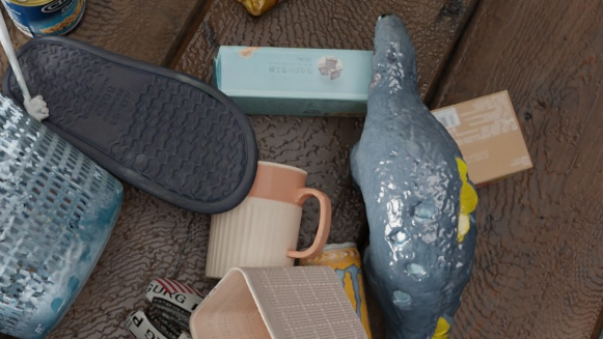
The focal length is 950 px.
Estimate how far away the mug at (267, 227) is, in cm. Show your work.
Edges: (210, 220), (330, 220)
Physical size ≈ 10.9 cm
Size in pixels = 330 - 210 = 120 px
Depth = focal length × physical size / size in pixels = 950 × 10.9 / 120 = 86.3 cm
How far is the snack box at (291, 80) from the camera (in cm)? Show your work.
Edges: (211, 80), (369, 85)
Physical size ≈ 15.2 cm
Size in pixels = √((369 - 211)² + (85 - 80)²) = 158 px
Depth = focal length × physical size / size in pixels = 950 × 15.2 / 158 = 91.4 cm
